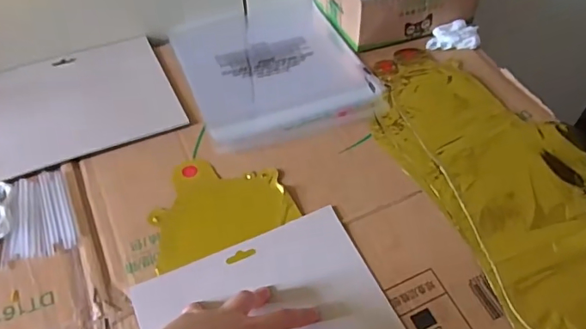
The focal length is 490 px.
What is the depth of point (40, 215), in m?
0.44
